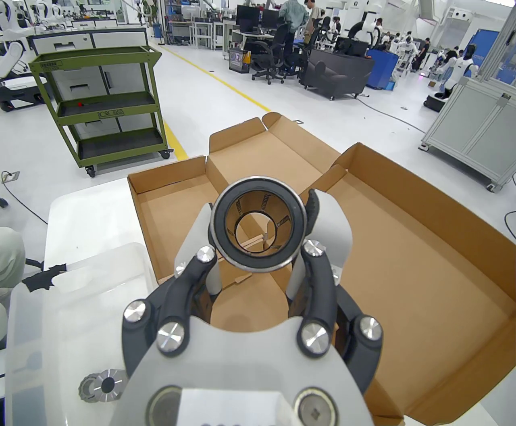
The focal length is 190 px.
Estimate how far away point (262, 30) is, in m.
3.168
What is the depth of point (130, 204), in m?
0.501
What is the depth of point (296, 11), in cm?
269.1
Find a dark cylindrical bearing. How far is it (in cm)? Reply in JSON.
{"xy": [280, 255], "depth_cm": 10.0}
